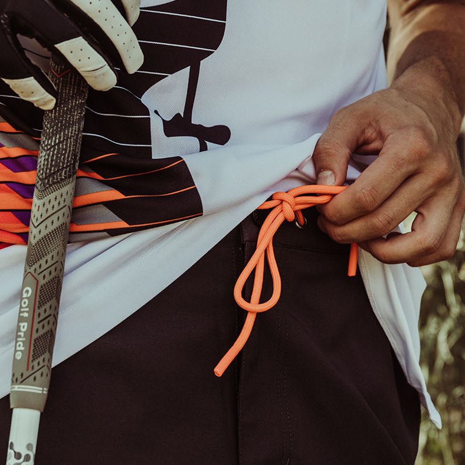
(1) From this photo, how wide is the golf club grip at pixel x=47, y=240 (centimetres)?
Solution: Approximately 2.1 cm.
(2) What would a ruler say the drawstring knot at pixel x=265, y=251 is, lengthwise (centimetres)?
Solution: About 12.9 cm, I think.
